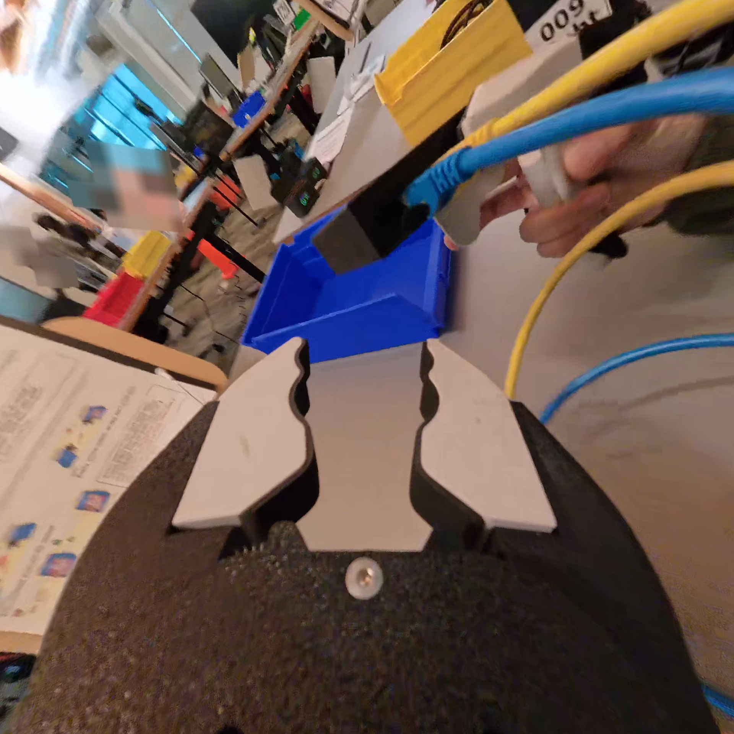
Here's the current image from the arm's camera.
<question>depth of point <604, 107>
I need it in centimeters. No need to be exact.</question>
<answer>7</answer>
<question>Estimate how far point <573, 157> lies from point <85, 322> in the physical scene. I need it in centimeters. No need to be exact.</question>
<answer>53</answer>
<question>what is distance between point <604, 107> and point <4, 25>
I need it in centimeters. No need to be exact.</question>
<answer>788</answer>
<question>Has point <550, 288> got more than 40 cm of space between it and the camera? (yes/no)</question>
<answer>no</answer>
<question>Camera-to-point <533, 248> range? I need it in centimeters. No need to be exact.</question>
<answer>35</answer>
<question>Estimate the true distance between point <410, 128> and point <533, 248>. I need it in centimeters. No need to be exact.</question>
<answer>36</answer>
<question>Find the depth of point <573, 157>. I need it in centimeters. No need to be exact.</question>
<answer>13</answer>
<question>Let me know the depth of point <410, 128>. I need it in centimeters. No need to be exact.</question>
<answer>54</answer>
